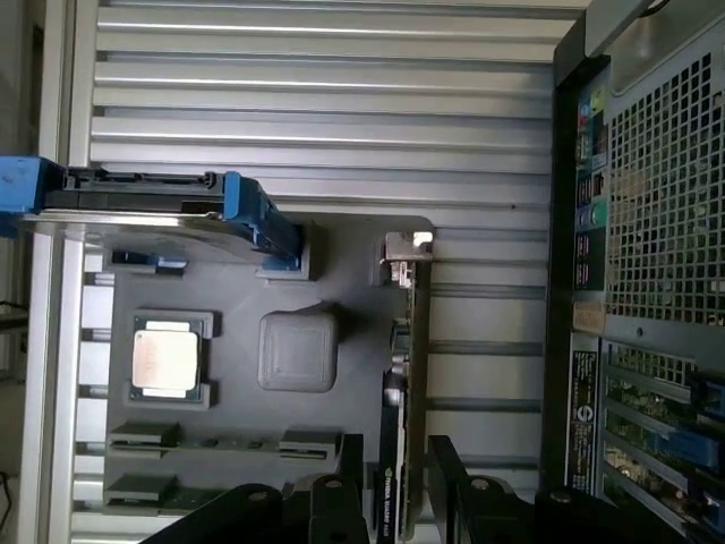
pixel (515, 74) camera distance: 12.4 inches.
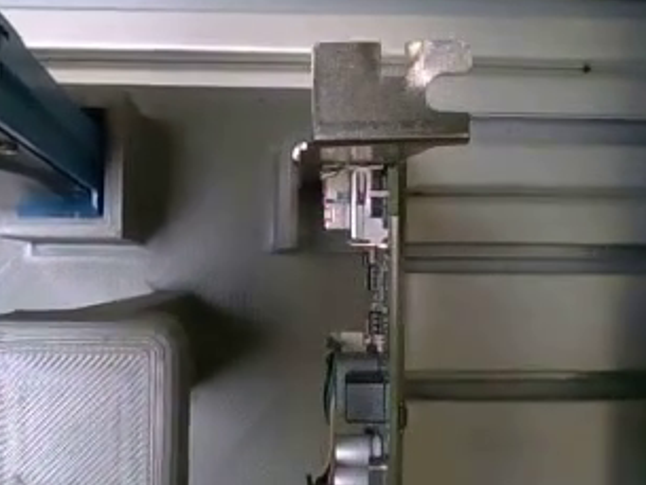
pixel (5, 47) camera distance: 5.2 inches.
